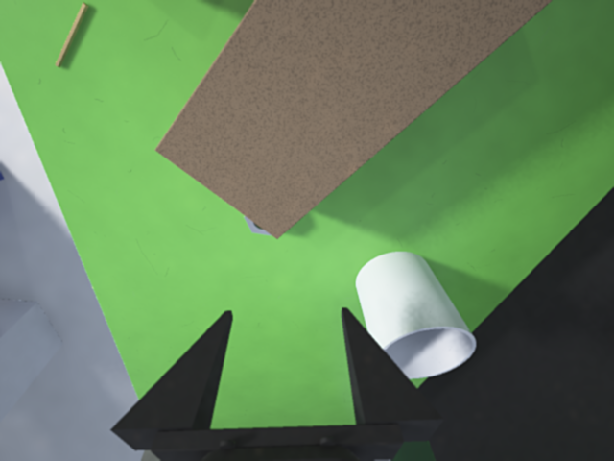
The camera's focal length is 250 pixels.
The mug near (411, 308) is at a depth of 0.229 m.
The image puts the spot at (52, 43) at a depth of 0.170 m.
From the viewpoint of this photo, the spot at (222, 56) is 0.125 m away.
